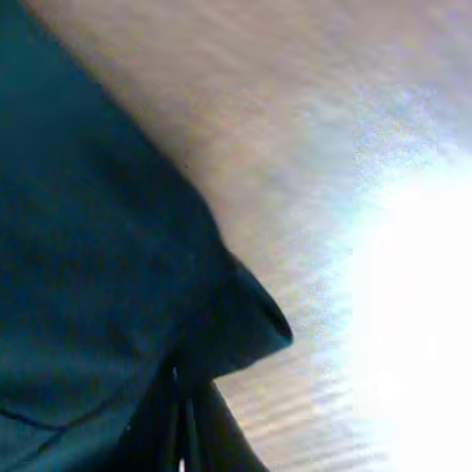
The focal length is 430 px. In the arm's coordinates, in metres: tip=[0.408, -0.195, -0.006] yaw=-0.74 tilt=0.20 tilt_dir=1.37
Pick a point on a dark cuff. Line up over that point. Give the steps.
Dark cuff: pixel (239, 321)
Going straight down, the gripper lands at: (181, 381)
Error right in the picture ≈ 0.013 m
Error up in the picture ≈ 0.016 m
Picture right, in the arm's axes = (cos(yaw), sin(yaw)) = (cos(-0.74), sin(-0.74)) = (0.738, -0.674)
Picture up, in the arm's axes = (-sin(yaw), cos(yaw)) = (0.674, 0.738)
Move = error right * picture right + error up * picture up = 0.013 * (0.738, -0.674) + 0.016 * (0.674, 0.738) = (0.020, 0.003) m
New position = tip + move = (0.408, -0.195) + (0.020, 0.003) = (0.428, -0.192) m
Length of the move = sqrt(0.020^2 + 0.003^2) = 0.02022 m
Lined up to begin with (within 0.02 m)? 0.02022 >= 0.02, so no
